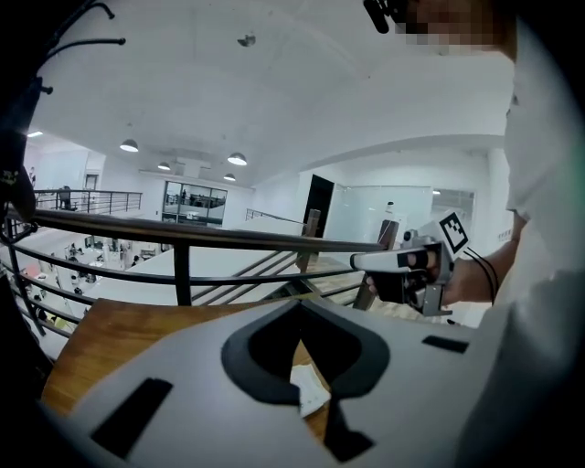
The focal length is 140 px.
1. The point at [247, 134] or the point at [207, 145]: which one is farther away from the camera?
The point at [207, 145]
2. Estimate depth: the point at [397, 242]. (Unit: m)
2.79 m
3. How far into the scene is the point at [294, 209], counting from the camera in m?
3.53 m
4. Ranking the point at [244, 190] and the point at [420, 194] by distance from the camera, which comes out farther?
The point at [244, 190]
